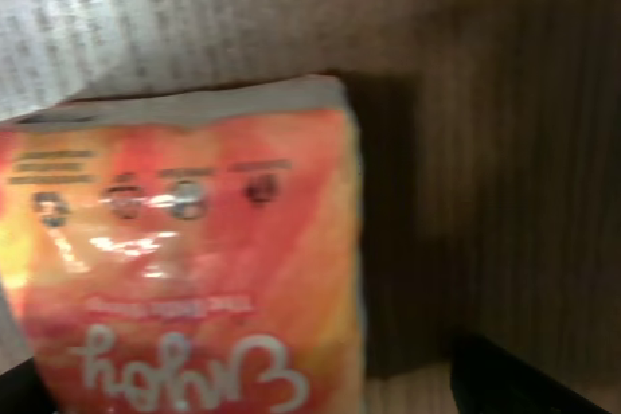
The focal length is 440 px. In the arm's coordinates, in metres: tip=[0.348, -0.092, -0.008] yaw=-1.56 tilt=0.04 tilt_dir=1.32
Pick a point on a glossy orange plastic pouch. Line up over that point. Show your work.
Glossy orange plastic pouch: pixel (176, 269)
Going straight down, the gripper lands at: (269, 342)
Offset right in the picture ≈ -0.012 m
Offset up in the picture ≈ 0.038 m
Picture right, in the arm's axes = (cos(yaw), sin(yaw)) = (cos(-1.56), sin(-1.56)) = (0.011, -1.000)
Picture up, in the arm's axes = (-sin(yaw), cos(yaw)) = (1.000, 0.011)
Move = offset right * picture right + offset up * picture up = -0.012 * (0.011, -1.000) + 0.038 * (1.000, 0.011) = (0.038, 0.012) m
Goal = tip + move = (0.348, -0.092) + (0.038, 0.012) = (0.386, -0.080) m
Length of the move = sqrt(0.038^2 + 0.012^2) = 0.040 m
Lined up before the move (within 0.02 m)? 0.040 >= 0.02, so no
